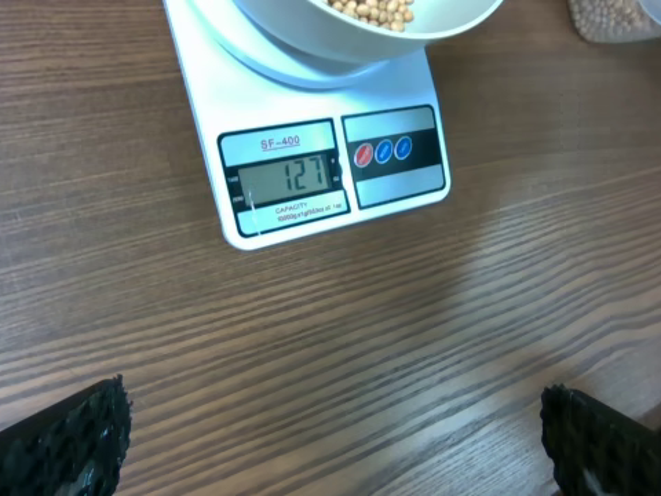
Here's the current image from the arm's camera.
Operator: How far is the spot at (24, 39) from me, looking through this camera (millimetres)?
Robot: Its depth is about 220 millimetres.
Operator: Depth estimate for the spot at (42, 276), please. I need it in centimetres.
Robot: The depth is 21.5 centimetres.
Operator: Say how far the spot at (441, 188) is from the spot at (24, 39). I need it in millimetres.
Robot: Estimated: 239 millimetres.
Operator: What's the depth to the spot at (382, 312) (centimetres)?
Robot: It's roughly 28.3 centimetres from the lens.
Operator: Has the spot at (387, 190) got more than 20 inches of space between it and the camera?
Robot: no
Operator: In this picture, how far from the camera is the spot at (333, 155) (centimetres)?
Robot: Approximately 25.7 centimetres.
